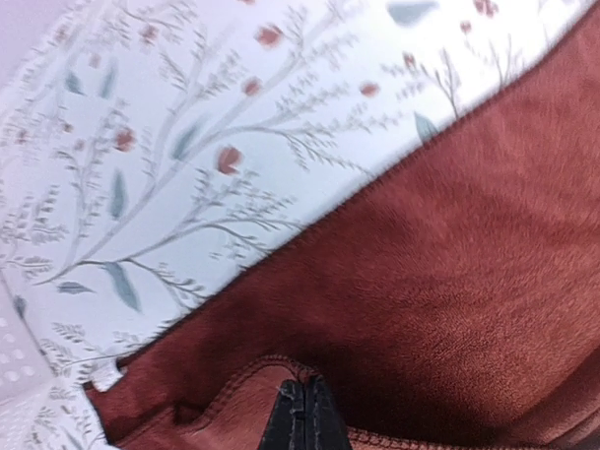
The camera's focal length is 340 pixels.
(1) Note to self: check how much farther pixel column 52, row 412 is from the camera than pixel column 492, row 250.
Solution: 5.3 centimetres.
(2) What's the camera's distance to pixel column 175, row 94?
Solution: 17.6 centimetres.
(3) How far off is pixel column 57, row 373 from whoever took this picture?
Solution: 19.3 centimetres.
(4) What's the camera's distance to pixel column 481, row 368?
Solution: 13.9 centimetres.
